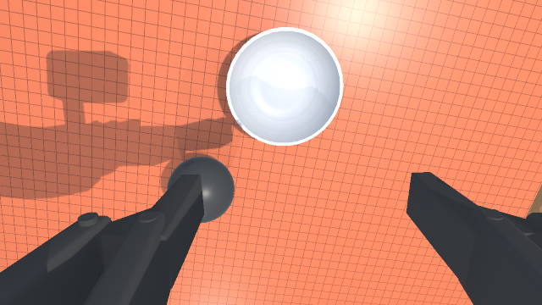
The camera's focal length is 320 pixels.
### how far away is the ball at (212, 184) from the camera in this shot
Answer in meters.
About 0.296 meters.

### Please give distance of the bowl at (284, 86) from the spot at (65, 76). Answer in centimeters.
Around 21.5 centimeters.

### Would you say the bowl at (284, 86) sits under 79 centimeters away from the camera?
yes

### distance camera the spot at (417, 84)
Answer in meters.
Roughly 0.335 meters.

